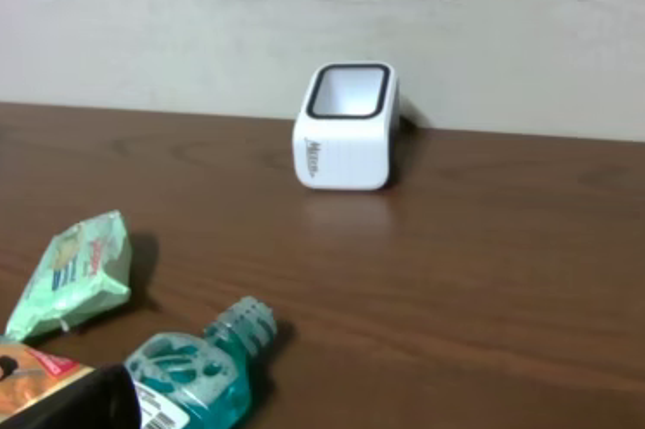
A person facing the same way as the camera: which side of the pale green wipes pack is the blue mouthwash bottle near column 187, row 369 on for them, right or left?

right

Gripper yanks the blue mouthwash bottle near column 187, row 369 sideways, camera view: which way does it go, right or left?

right

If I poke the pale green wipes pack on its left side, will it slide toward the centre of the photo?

yes

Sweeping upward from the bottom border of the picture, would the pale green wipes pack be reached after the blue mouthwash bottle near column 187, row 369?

yes

